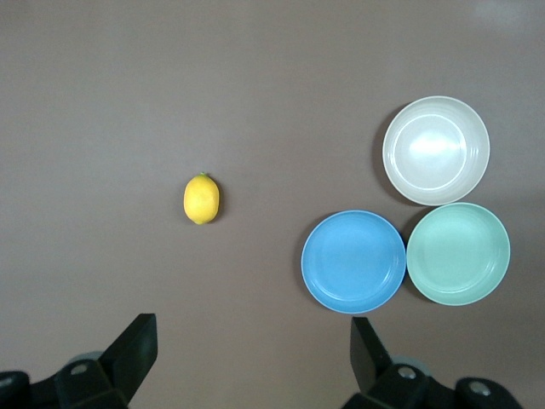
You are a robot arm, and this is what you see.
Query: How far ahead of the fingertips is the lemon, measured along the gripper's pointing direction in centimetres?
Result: 41
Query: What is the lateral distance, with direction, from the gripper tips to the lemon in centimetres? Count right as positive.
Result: -12
